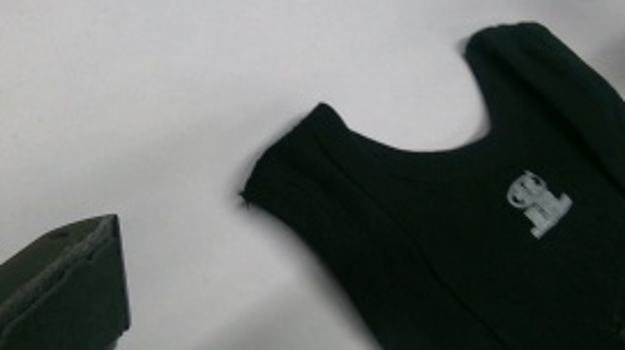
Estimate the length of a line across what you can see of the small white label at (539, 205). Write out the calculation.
True size ≈ 2.5 cm
Edges: (515, 180), (557, 223)
Size in pixels = √((557 − 515)² + (223 − 180)²) = 60 px
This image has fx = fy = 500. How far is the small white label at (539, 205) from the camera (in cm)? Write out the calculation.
Depth = focal length × true size / size in pixels = 500 × 2.5 / 60 = 20.8 cm
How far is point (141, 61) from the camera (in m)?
0.197
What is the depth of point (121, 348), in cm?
14.2
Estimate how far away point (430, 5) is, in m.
0.273
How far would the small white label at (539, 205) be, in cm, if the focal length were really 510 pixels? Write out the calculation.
Depth = focal length × true size / size in pixels = 510 × 2.5 / 60 = 21.2 cm
